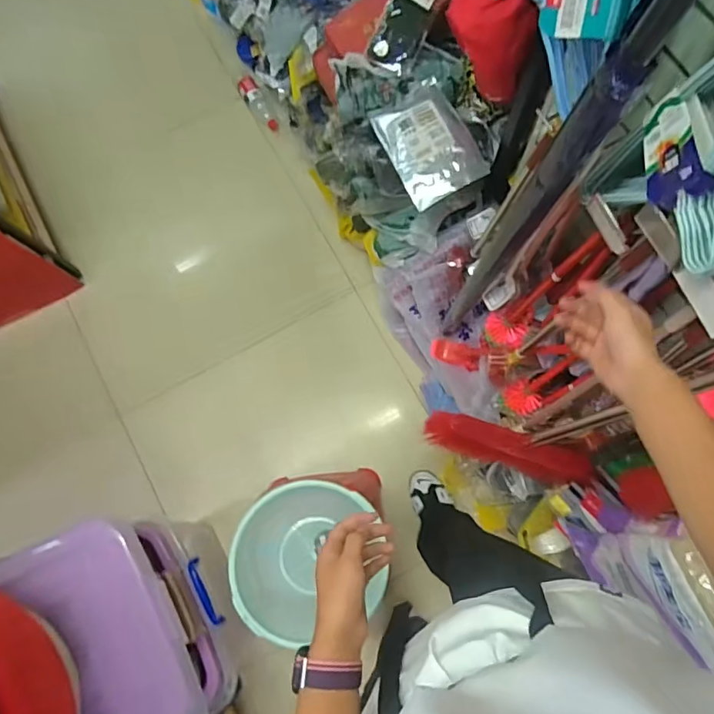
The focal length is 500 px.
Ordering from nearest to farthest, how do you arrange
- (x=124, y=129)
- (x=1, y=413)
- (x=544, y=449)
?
1. (x=544, y=449)
2. (x=1, y=413)
3. (x=124, y=129)

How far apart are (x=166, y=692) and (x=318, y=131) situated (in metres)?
1.398

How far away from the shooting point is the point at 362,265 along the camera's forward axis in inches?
62.49

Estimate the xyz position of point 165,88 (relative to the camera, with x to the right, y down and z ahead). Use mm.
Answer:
(-827, -1169, 2323)

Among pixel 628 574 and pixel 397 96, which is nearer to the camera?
pixel 628 574

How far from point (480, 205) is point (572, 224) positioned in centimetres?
31.7

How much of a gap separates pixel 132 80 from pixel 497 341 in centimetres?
204.9

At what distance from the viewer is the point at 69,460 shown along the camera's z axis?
1568 millimetres

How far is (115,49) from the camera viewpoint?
2.228 metres

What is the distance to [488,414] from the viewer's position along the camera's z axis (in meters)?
1.217

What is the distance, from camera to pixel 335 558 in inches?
19.76

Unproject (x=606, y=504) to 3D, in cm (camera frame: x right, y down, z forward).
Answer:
(53.7, 31.6, 103.0)

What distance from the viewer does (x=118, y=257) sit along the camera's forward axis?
1743mm

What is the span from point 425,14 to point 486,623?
1.187 metres

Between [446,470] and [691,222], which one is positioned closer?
[691,222]

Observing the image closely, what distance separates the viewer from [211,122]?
7.499 ft

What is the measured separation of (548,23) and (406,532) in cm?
116.7

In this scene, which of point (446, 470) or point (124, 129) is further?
point (124, 129)

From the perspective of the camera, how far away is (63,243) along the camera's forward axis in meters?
1.767

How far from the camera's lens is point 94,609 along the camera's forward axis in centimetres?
91.9

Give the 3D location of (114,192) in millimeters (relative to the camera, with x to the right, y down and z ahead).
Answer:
(-894, -605, 1966)

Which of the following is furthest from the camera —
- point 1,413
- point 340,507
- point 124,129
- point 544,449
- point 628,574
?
point 124,129

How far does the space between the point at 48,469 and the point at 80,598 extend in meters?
0.771
